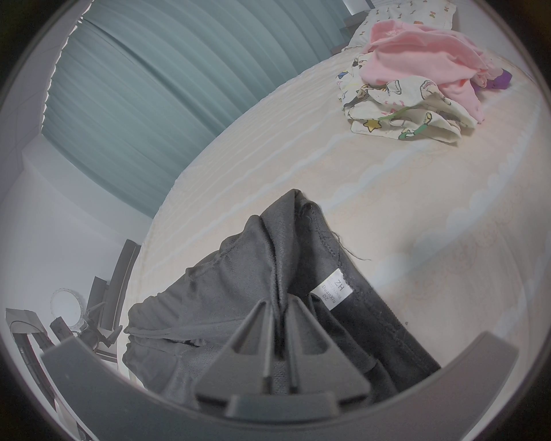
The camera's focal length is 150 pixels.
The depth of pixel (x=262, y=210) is 7.1 inches.
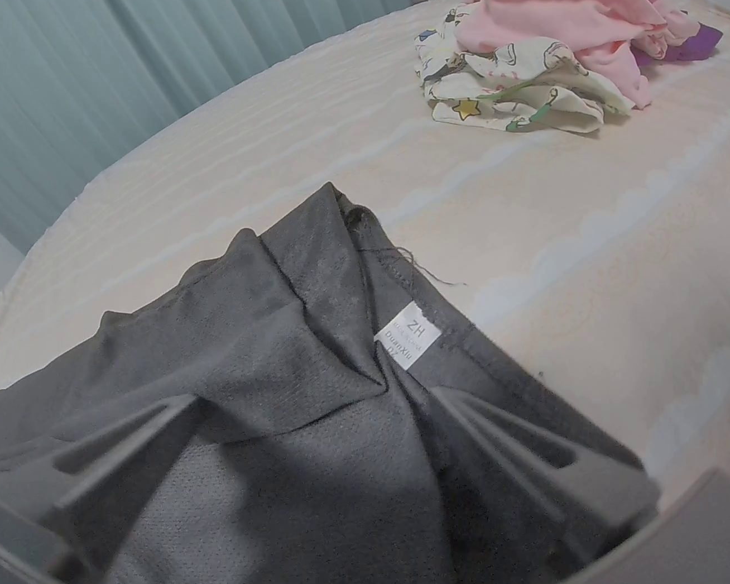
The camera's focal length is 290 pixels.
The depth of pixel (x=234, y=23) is 32.7 inches.
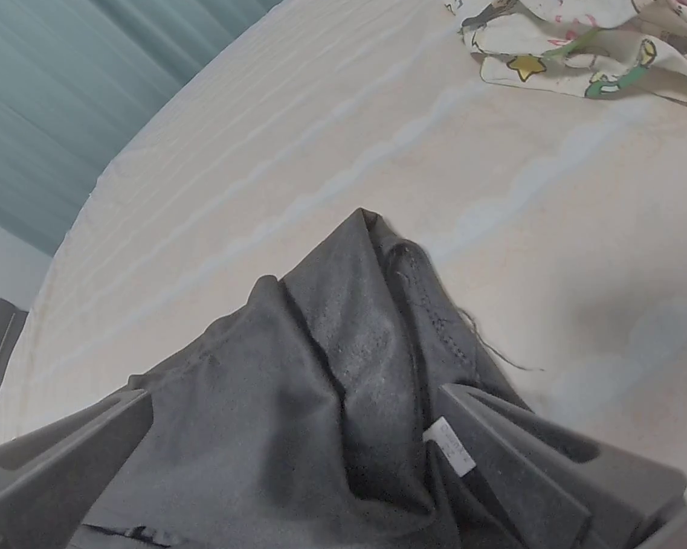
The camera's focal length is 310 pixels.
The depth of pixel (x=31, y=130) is 40.2 inches.
